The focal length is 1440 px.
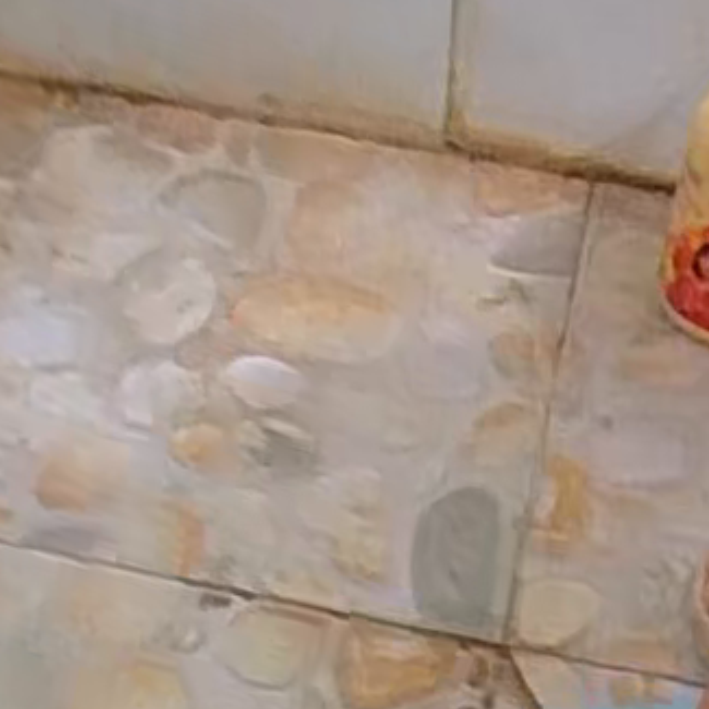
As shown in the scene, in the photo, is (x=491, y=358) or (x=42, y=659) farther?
(x=491, y=358)

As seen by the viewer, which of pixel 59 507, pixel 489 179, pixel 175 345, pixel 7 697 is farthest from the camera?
pixel 489 179

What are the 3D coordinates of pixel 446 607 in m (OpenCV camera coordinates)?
(0.040, 0.111, 0.625)

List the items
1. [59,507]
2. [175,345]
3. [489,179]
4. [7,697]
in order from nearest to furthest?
[7,697] < [59,507] < [175,345] < [489,179]

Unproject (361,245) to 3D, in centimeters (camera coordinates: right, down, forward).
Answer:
(0.4, -5.9, 79.3)

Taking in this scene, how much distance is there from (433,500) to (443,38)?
296 millimetres

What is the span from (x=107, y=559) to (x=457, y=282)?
24.1 centimetres

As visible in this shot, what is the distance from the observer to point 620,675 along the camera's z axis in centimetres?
60.1

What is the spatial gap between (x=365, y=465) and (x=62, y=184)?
0.863ft

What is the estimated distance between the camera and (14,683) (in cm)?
59.8

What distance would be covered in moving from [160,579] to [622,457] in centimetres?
22.3

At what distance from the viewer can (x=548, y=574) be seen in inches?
25.02

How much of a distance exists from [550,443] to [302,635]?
155 millimetres

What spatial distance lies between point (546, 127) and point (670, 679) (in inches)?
14.24

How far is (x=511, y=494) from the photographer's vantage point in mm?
667

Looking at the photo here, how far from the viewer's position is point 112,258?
0.780 m

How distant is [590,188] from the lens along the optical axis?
31.97 inches

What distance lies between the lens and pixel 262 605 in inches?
24.71

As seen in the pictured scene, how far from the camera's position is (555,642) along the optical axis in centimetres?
61.4

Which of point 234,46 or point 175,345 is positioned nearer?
point 175,345

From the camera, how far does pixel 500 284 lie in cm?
76.1

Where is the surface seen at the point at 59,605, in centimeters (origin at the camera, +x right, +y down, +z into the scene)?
(-12.7, 10.9, 62.6)

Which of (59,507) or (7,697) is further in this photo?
(59,507)
